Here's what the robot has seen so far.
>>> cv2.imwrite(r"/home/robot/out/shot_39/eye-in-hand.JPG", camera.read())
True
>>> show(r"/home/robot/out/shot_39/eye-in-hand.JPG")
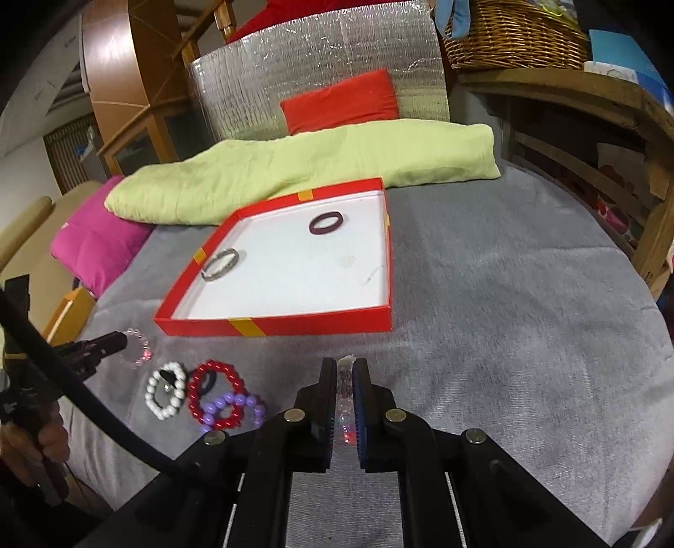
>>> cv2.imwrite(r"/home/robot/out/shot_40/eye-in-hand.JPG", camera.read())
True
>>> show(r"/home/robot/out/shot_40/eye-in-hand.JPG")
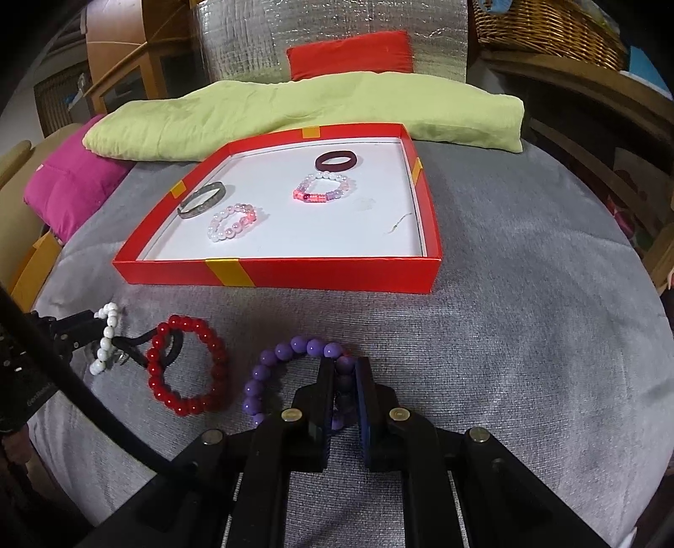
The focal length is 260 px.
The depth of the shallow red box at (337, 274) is 14.8 cm.
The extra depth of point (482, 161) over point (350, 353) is 15.7 cm.
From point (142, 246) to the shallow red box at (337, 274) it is 21.1 cm.
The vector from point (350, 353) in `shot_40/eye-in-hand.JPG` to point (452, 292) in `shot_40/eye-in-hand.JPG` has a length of 7.6 cm.
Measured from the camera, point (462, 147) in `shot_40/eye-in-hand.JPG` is 32.4 cm away.
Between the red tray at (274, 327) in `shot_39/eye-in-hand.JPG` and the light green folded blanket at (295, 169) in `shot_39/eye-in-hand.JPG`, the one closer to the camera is the red tray.
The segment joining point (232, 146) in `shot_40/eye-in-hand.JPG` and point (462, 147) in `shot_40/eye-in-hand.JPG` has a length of 35.9 cm.
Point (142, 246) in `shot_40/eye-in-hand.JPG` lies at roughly 20.2 cm from the camera.
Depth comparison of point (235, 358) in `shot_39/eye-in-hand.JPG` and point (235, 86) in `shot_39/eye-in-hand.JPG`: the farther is point (235, 86) in `shot_39/eye-in-hand.JPG`.
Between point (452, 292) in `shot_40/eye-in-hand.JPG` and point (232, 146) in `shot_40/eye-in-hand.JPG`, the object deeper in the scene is point (232, 146) in `shot_40/eye-in-hand.JPG`.
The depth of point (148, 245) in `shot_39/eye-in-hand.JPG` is 50.6 cm.
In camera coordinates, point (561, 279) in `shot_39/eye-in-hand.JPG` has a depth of 20.1 cm.
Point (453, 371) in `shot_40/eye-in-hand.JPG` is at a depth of 12.2 cm.
